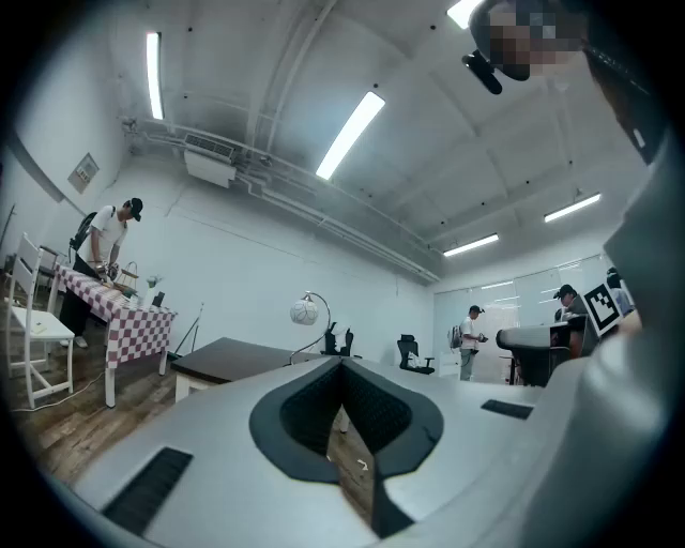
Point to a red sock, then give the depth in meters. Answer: Not visible.
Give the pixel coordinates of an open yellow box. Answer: Can't see any open yellow box.
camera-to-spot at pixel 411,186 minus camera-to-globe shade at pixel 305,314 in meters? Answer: 1.97
